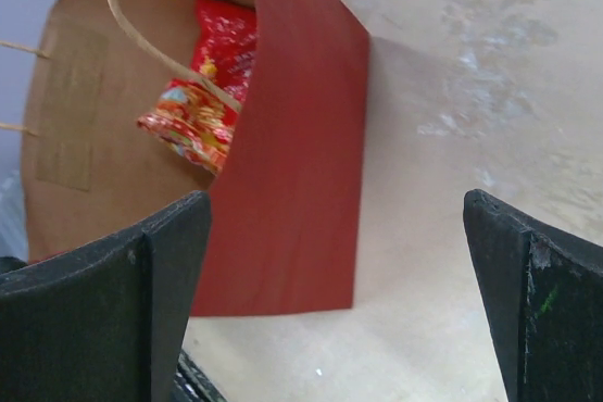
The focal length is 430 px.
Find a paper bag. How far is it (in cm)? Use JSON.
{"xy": [97, 174], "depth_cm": 35.5}
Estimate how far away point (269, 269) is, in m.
0.311
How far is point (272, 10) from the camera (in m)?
0.288
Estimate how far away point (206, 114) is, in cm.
40.7
